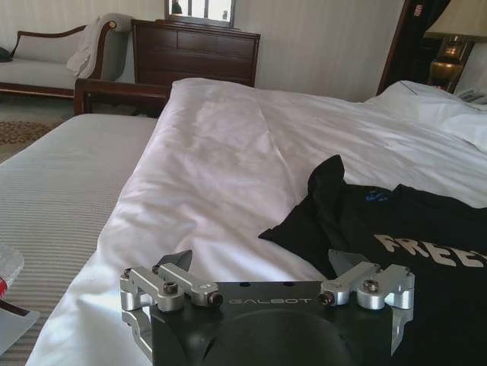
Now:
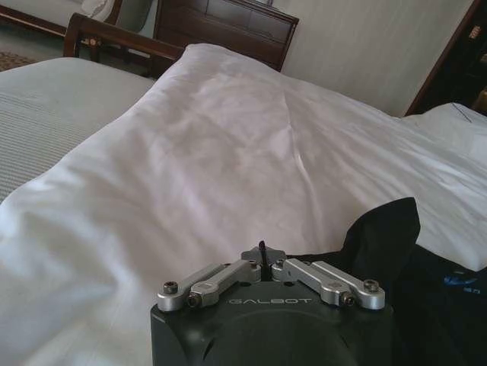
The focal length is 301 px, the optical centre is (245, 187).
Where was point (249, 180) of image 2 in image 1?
[247, 169]
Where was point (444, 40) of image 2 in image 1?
[393, 22]
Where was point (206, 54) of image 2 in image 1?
[193, 88]
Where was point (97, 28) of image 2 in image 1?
[96, 86]
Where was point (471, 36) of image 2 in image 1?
[415, 14]
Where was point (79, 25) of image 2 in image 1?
[83, 87]
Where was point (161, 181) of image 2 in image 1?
[198, 179]
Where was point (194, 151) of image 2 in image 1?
[210, 159]
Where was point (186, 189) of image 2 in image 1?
[213, 180]
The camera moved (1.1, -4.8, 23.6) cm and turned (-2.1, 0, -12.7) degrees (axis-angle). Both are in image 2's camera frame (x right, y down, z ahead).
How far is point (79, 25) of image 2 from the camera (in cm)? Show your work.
In image 1: (83, 87)
Lens distortion: small
With the camera's turn undone = (83, 87) rotated by (2.1, 0, 12.7) degrees = (108, 41)
Shift in x = 108 − 79 = 29 px
Pixels from centre = 108 − 245 = -137 px
Depth = (focal length × move right − pixels from centre × move ahead) ÷ shift = (301 × 1.1 − (-137) × 23.6) ÷ 29 = (331.1 − (-3233.2)) ÷ 29 = 3564.3 ÷ 29 = 122.9 cm
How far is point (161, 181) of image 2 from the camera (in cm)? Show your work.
In image 1: (198, 179)
Lens distortion: small
With the camera's turn undone = (198, 179) rotated by (2.1, 0, 12.7) degrees = (202, 158)
Shift in x = 202 − 161 = 41 px
Pixels from centre = 202 − 245 = -43 px
Depth = (focal length × move right − pixels from centre × move ahead) ÷ shift = (301 × 1.1 − (-43) × 23.6) ÷ 41 = (331.1 − (-1014.8)) ÷ 41 = 1345.9 ÷ 41 = 32.8 cm
